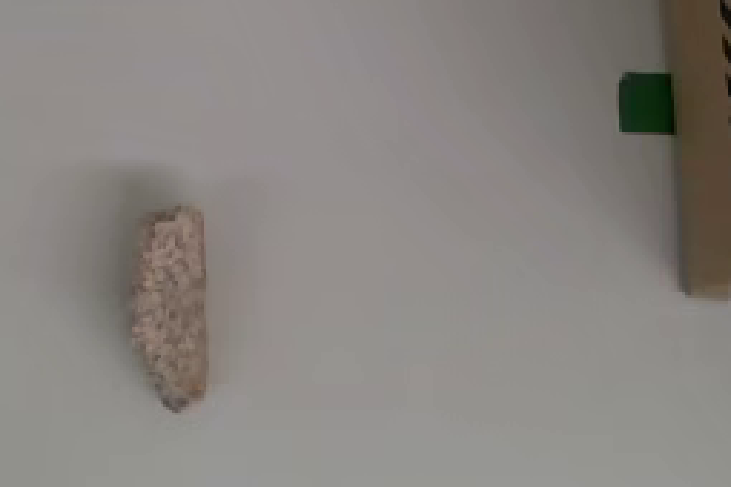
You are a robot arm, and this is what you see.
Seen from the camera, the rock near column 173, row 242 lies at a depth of 0.38 m.
